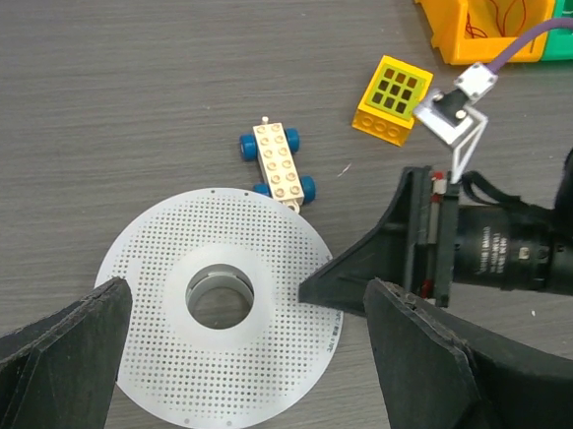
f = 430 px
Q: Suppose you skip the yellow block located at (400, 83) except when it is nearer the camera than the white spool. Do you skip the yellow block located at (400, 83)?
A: Yes
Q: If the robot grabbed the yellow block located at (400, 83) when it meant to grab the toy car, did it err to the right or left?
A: Right
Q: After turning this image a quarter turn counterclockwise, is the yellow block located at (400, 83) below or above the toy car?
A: Above
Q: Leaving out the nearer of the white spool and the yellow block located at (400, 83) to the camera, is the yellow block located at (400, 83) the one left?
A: Yes
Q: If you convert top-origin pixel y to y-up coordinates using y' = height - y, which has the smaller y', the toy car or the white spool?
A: The white spool
